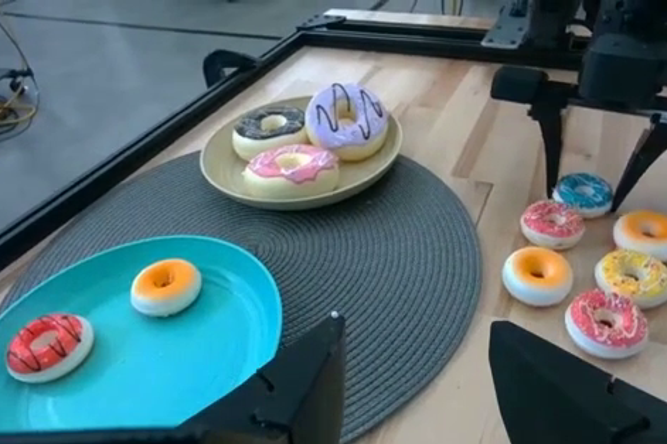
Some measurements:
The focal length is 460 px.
[request] Toward the blue donut: must the teal plate at pixel <162, 366> shift left or right in the frame?
Options: right | left
[reply] right
[request] Is the direct distance between the beige plate at pixel <223, 163> and the gripper's fingertips over 300 millimeters?
Options: Yes | No
[reply] Yes
[request] depth check: moving the beige plate at pixel <223, 163> to the teal plate at pixel <162, 366>, does it go closer to the camera or farther from it?
Options: farther | closer
[reply] closer
